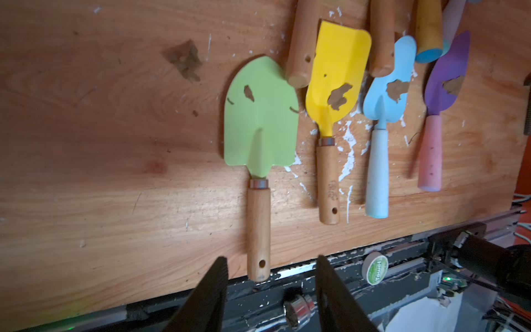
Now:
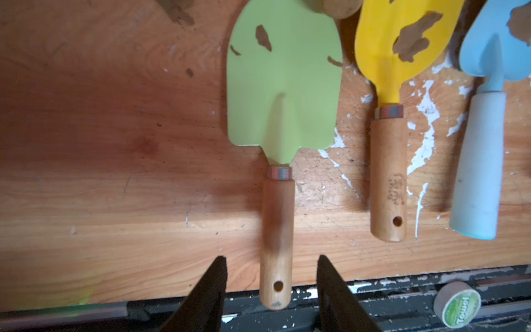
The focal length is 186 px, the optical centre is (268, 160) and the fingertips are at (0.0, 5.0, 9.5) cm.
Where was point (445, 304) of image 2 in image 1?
[368, 268]
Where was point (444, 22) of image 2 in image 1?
[354, 89]
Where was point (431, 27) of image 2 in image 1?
[347, 91]
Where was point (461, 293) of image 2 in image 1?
[376, 259]
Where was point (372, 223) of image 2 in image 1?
[320, 215]
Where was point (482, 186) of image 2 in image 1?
[379, 185]
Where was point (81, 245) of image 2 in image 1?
[88, 257]
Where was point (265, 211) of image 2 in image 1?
[249, 212]
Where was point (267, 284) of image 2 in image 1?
[254, 264]
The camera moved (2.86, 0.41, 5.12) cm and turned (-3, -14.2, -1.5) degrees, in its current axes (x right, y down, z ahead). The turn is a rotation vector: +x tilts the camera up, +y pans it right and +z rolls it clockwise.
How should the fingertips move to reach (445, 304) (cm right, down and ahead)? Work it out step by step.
Same point in image 1: (368, 268)
Lens distortion: small
With the camera's turn undone = (368, 268) rotated by (3, 14.2, 1.5) degrees = (430, 277)
Shift in y = 277 - 304 = -27 px
Pixels from centre = 277 - 160 = 117 px
Depth = (focal length * move down - pixels from centre * move ahead) / shift = (186 * 0.41 - 117 * 5.12) / (-27) = (76.26 - 599.04) / (-27) = -522.78 / (-27) = 19.4 cm
Right of the camera: about 18.5 cm
Down from the camera: about 14.1 cm
From the fingertips = (right, down, depth) - fingertips = (18.5, 14.1, 19.4) - (0.0, 5.0, 9.5) = (18.5, 9.1, 9.9) cm
Between the fingers? no
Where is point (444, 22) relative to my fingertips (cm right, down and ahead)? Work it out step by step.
Same point in image 1: (354, 89)
Lens distortion: small
With the camera's turn undone = (354, 89) rotated by (3, 14.2, 1.5) degrees = (424, 68)
Shift in y = 68 - 22 = 46 px
Pixels from centre = 68 - 160 = -92 px
Depth = (focal length * move down - pixels from centre * move ahead) / shift = (186 * 0.41 - (-92) * 5.12) / 46 = (76.26 - (-471.04)) / 46 = 547.3 / 46 = 11.9 cm
Right of the camera: about 11.3 cm
Down from the camera: about -8.3 cm
From the fingertips = (right, down, depth) - fingertips = (11.3, -8.3, 11.9) - (0.0, 5.0, 9.5) = (11.3, -13.3, 2.4) cm
Between the fingers? no
